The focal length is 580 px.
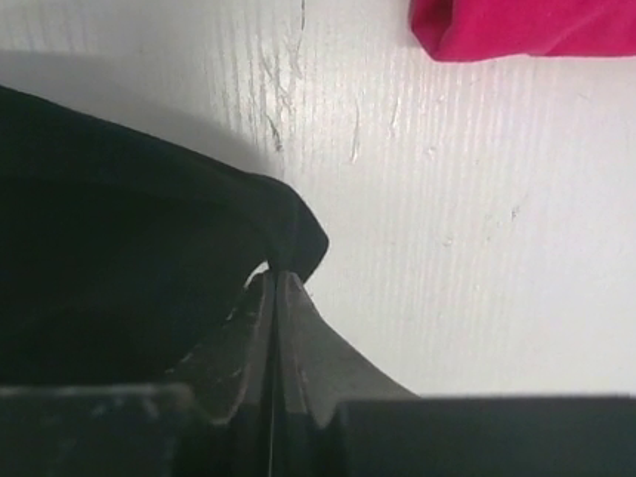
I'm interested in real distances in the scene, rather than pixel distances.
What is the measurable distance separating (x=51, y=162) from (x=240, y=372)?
0.392 ft

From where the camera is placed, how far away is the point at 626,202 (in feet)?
0.832

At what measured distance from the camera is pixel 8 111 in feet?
0.530

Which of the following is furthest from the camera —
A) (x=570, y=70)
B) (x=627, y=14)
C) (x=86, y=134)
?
(x=570, y=70)

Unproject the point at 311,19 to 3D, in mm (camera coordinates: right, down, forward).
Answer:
(-2, -72, 189)

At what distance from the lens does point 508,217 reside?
240 mm

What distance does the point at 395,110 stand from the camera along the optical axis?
0.687 feet

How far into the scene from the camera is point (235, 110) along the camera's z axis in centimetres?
19.4

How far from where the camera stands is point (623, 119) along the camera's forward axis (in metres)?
0.237

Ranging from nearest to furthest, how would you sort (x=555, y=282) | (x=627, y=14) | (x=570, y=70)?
(x=627, y=14) → (x=570, y=70) → (x=555, y=282)

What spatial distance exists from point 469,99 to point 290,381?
6.45 inches

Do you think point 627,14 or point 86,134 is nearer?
point 86,134

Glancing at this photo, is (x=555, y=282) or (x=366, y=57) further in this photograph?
(x=555, y=282)

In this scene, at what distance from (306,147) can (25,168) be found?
0.305 feet

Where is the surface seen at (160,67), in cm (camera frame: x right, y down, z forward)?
(-5.1, -5.5, 18.2)

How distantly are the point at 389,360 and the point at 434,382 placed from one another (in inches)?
1.06

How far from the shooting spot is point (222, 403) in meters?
0.070

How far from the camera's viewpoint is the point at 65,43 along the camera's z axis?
17.2 centimetres

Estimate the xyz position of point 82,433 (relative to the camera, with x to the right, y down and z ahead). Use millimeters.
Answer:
(-13, 11, 32)

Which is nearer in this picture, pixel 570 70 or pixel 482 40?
pixel 482 40

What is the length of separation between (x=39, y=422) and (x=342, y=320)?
209 mm

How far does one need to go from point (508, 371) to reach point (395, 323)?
66 millimetres

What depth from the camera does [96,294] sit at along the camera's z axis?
192 mm
